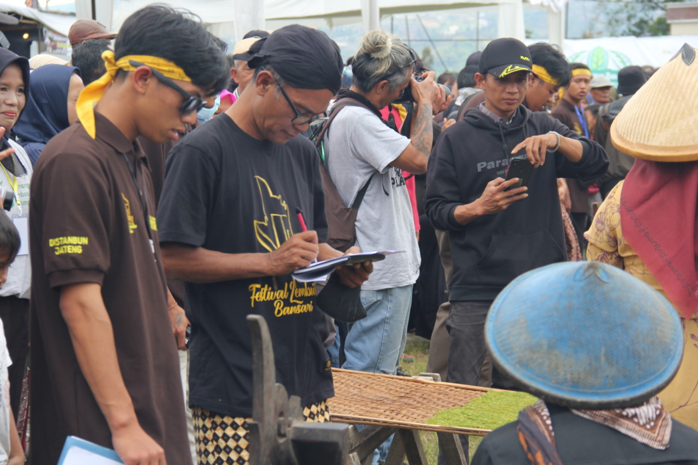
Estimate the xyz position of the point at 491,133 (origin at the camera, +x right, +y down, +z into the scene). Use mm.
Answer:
(755, -527, 4434)

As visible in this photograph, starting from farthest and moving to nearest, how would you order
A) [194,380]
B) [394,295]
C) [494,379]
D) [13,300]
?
[494,379], [394,295], [13,300], [194,380]

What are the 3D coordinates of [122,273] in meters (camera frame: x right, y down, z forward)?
(-0.55, 0.10, 2.04)

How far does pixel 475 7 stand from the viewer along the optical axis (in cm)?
1238

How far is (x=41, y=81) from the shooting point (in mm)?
4094

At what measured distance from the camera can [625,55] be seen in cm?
1998

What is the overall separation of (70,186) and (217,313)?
0.80 metres

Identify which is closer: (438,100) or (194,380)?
(194,380)

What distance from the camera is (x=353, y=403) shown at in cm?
380

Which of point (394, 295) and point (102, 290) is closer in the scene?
point (102, 290)

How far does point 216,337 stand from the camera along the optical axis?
259cm

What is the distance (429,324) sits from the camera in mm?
6816

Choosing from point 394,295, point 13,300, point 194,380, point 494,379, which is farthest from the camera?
point 494,379

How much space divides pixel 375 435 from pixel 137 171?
227cm

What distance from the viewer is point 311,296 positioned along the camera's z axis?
2766 millimetres

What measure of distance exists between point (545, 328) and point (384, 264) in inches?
98.6

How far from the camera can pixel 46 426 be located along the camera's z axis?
2029mm

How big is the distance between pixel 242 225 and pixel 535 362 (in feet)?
4.20

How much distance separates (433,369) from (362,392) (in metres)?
1.44

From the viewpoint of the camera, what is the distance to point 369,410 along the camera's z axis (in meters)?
3.70

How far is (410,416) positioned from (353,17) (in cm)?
1053

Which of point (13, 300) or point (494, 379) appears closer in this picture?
point (13, 300)

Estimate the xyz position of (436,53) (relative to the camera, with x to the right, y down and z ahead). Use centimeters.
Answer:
(218, -448, 2083)
